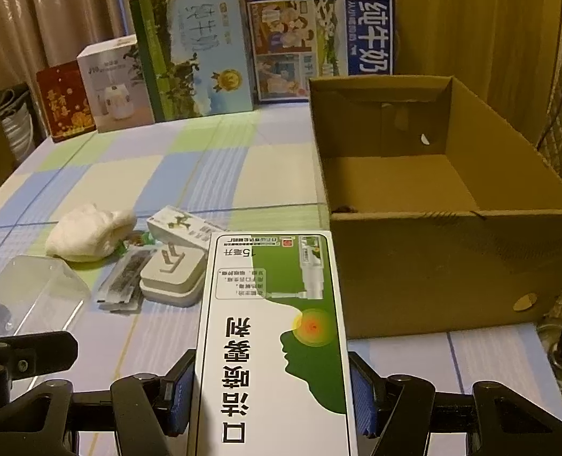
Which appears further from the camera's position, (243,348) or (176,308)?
(176,308)

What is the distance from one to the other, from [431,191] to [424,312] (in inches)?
9.71

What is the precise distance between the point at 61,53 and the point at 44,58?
8.8cm

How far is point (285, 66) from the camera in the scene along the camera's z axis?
0.753 meters

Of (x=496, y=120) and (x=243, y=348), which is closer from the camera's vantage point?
(x=243, y=348)

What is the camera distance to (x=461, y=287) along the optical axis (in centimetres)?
29.4

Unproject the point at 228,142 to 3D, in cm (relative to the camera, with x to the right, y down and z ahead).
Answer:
(-8.8, -14.7, 67.2)

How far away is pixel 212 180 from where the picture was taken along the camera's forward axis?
58.1cm

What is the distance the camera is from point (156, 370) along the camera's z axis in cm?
32.4

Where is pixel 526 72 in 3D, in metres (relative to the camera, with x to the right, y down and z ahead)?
(0.613, -0.404, 0.817)

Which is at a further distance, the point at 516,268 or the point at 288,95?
the point at 288,95

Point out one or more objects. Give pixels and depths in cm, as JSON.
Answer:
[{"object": "open cardboard box", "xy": [433, 215], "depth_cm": 25.5}]

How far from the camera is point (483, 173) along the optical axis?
45.4cm

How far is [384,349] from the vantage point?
32.4 centimetres

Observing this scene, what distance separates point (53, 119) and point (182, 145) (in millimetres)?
341

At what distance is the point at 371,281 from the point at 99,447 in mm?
252

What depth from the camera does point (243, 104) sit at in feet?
2.526

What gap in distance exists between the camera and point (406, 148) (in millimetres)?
577
